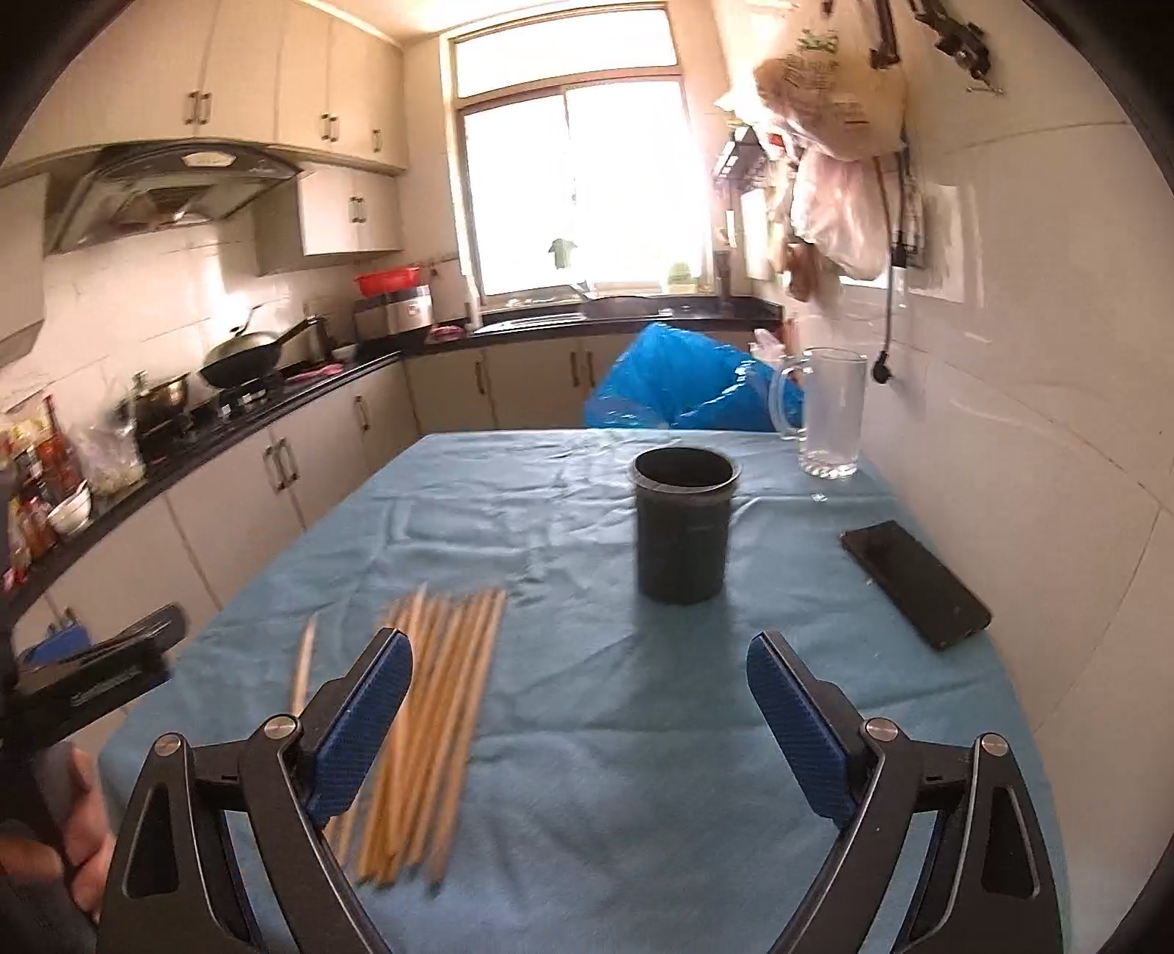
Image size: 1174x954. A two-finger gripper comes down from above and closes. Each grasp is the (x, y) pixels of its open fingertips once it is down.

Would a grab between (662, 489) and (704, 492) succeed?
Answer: No

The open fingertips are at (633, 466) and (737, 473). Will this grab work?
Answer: No

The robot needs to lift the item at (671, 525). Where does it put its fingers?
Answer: [[622, 500], [742, 503]]

